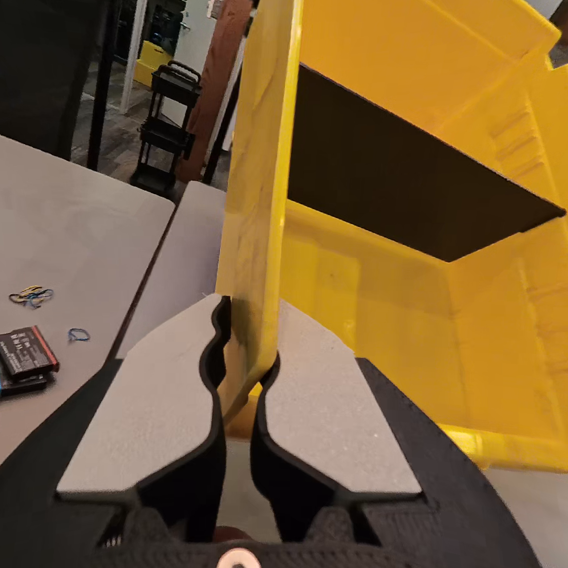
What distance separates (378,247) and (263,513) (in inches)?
8.07

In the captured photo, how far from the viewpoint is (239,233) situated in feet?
0.493

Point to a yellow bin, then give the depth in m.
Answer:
(438, 221), 0.251 m

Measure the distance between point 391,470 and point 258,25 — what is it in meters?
0.226

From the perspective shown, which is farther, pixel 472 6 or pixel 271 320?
pixel 472 6

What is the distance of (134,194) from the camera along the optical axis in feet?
2.344

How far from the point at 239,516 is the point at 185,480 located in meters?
0.212

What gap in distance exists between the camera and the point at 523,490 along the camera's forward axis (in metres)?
0.402

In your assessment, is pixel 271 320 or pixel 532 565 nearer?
pixel 532 565

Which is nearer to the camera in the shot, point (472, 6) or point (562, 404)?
point (562, 404)

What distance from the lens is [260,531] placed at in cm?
23.0

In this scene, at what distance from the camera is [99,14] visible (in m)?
0.818

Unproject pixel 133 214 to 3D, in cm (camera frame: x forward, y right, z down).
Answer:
(64.4, -28.0, -12.4)

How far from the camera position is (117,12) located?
1464 millimetres

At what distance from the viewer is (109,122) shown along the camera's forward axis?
326.6 cm

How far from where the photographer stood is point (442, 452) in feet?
0.232

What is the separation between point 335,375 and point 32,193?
0.645 meters

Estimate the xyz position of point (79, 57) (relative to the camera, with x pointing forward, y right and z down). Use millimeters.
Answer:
(824, -473, -507)
